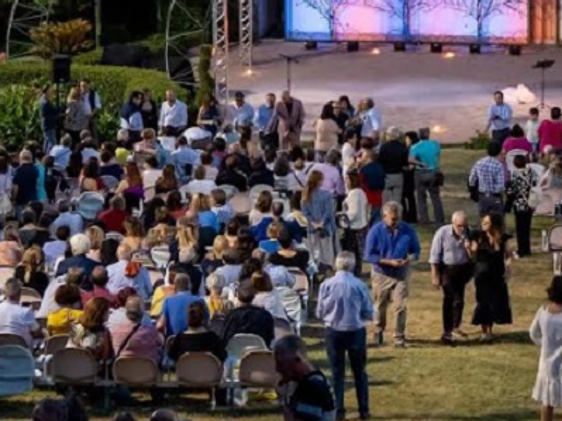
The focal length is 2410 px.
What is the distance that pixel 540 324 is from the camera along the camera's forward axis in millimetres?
16355

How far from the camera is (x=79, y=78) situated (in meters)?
35.3

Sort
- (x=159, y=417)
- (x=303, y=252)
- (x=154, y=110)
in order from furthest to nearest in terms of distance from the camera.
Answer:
(x=154, y=110) → (x=303, y=252) → (x=159, y=417)

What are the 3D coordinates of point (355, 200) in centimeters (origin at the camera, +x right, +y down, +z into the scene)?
(73, -10, 2356)

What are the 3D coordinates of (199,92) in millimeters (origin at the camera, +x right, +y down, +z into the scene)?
(-1167, -1692, 34637)

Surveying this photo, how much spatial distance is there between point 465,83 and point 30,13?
8607 millimetres

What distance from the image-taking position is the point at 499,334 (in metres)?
21.5

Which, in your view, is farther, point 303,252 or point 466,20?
point 466,20

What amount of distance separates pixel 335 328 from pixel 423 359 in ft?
10.2

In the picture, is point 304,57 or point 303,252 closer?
point 303,252

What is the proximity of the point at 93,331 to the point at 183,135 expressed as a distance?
32.3ft

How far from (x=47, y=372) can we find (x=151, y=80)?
56.9ft

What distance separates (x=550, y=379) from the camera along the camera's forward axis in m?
16.5

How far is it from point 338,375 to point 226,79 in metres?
17.7

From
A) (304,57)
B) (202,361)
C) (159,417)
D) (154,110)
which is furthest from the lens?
(304,57)

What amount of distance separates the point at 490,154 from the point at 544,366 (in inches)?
341

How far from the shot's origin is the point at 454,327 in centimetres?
2136

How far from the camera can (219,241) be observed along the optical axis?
66.4 feet

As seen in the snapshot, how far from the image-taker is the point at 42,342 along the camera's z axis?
1849cm

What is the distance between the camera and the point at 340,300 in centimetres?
1735

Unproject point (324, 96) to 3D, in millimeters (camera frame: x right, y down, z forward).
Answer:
(662, -1732, 36665)

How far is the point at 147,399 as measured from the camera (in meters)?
18.5

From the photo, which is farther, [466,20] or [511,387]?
[466,20]
